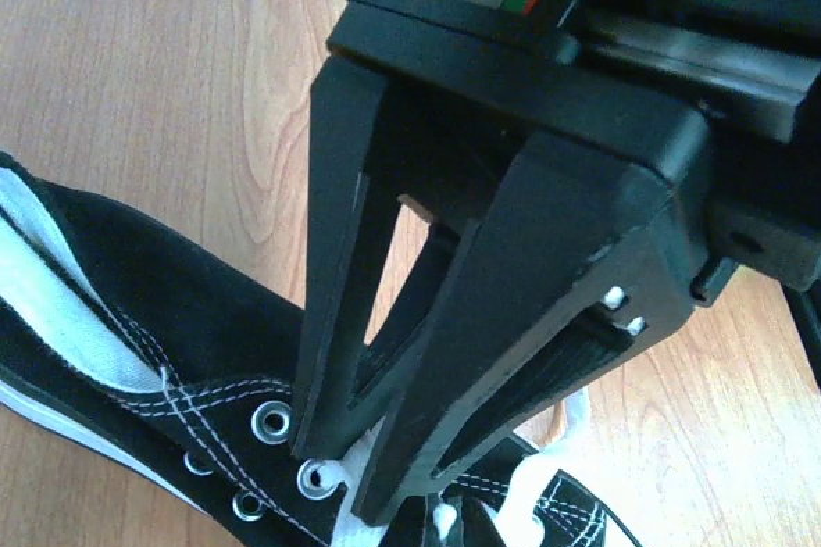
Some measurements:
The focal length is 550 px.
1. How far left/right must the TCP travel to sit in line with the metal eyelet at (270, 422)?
Left: 4.1 cm.
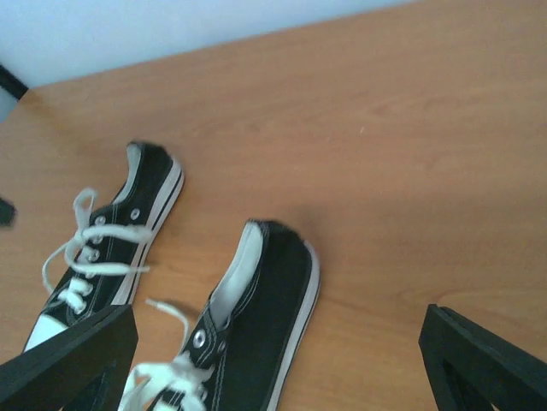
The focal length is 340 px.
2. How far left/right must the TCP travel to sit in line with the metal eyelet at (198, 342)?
Left: 5.2 cm.
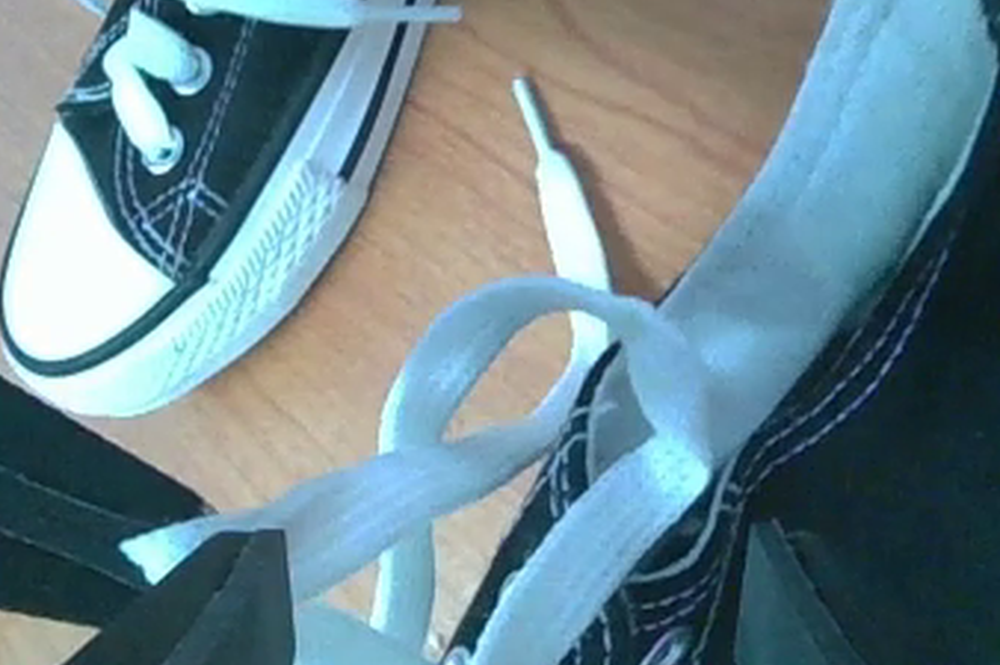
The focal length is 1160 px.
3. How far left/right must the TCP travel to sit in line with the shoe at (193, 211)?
Left: 6.5 cm.
